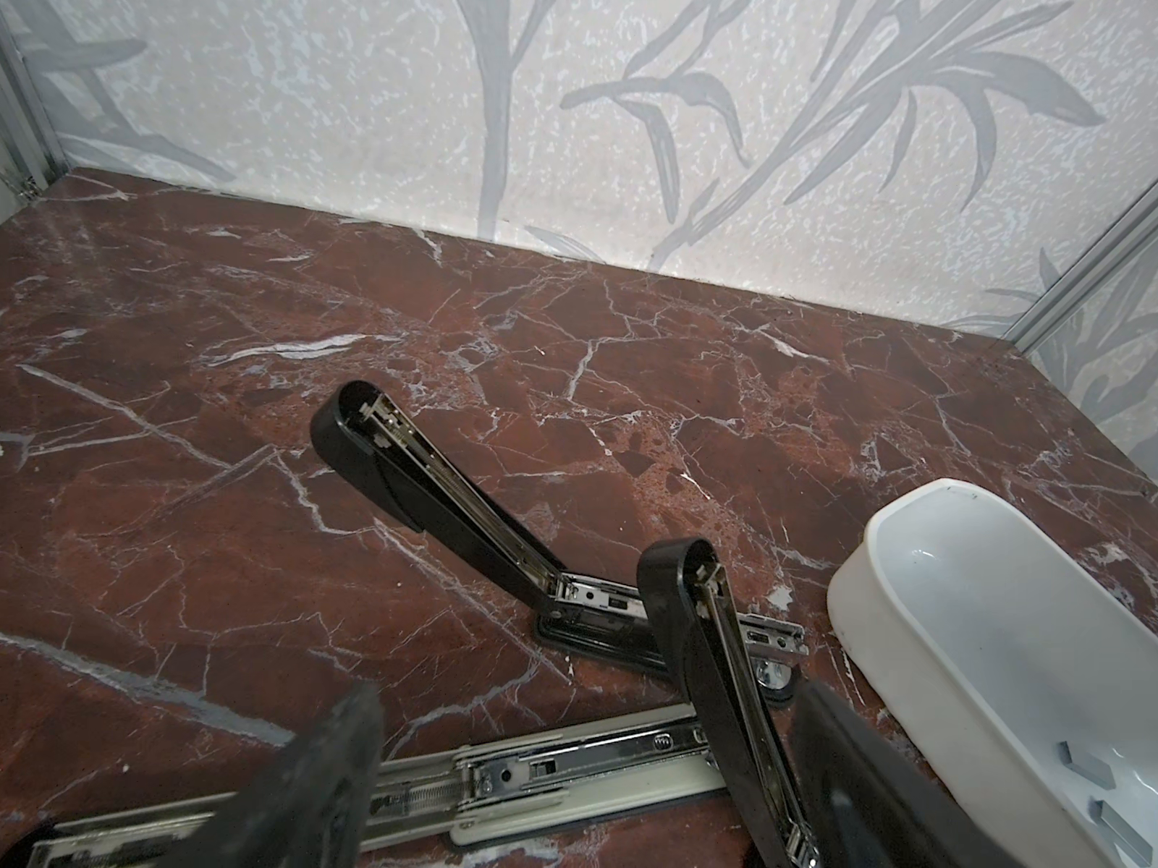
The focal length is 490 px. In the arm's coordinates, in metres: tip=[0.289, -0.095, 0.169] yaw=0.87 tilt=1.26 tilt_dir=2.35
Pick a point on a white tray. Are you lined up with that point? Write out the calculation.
White tray: pixel (1004, 658)
Where the gripper would land if it went straight down: (479, 842)
Error right in the picture: about 0.348 m
Error up in the picture: about 0.100 m
Picture right, in the arm's axes = (cos(yaw), sin(yaw)) = (cos(0.87), sin(0.87)) = (0.645, 0.764)
Picture up, in the arm's axes = (-sin(yaw), cos(yaw)) = (-0.764, 0.645)
Move = error right * picture right + error up * picture up = 0.348 * (0.645, 0.764) + 0.100 * (-0.764, 0.645) = (0.148, 0.330) m
New position = tip + move = (0.289, -0.095) + (0.148, 0.330) = (0.437, 0.235) m
Distance to move = sqrt(0.148^2 + 0.330^2) = 0.362 m
Lined up (within 0.02 m)? 0.362 >= 0.02, so no
